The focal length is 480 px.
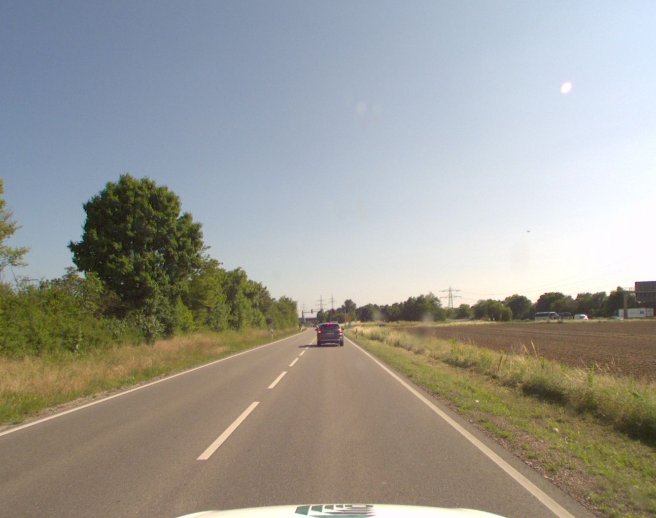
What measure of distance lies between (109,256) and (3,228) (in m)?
8.93

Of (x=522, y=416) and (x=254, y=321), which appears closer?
(x=522, y=416)

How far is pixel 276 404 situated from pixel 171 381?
5261 millimetres

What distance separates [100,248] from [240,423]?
1811 centimetres

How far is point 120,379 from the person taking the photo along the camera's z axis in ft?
45.1

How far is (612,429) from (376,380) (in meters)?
6.16

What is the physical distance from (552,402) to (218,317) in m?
36.5

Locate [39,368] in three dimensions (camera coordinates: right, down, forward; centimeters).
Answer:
(-833, 314, 1346)

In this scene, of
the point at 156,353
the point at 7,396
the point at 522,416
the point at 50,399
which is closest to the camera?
the point at 522,416

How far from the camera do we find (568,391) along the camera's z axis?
350 inches

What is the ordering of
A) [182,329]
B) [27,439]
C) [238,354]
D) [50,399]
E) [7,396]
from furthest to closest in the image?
1. [182,329]
2. [238,354]
3. [50,399]
4. [7,396]
5. [27,439]

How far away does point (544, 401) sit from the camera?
9.04 metres

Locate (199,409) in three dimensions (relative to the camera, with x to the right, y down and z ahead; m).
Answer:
(-2.32, 2.68, 8.31)

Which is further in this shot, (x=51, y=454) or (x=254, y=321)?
(x=254, y=321)

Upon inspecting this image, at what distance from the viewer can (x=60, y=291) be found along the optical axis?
17815mm

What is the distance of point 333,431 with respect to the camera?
21.4 ft

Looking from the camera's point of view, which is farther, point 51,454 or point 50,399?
point 50,399

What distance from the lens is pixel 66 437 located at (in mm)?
6349

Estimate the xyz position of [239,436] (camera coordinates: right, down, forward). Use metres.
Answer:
(-1.21, 2.38, 6.22)

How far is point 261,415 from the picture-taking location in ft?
25.6

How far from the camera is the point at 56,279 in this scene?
19757 millimetres

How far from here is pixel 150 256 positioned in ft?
76.4

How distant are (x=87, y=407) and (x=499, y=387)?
29.1ft
